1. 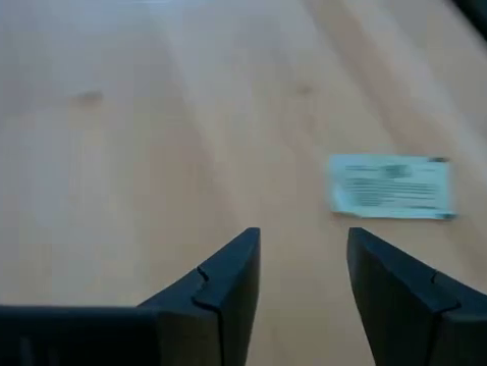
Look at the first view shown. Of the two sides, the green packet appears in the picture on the right.
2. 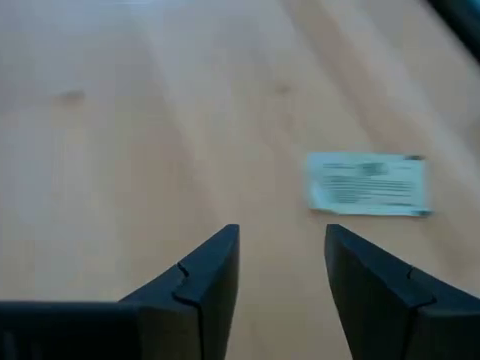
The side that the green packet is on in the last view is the right.
